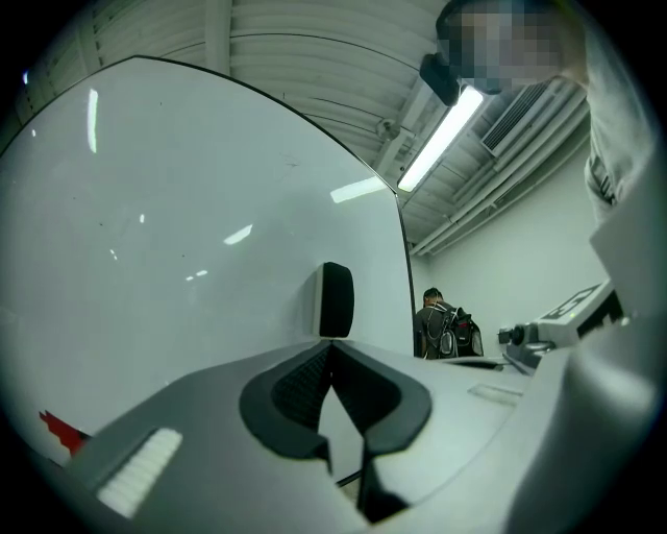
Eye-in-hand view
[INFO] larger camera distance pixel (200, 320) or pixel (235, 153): pixel (235, 153)
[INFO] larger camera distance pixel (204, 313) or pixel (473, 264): pixel (473, 264)
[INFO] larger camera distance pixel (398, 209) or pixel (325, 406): pixel (398, 209)
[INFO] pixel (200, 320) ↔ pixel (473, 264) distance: 2600 millimetres
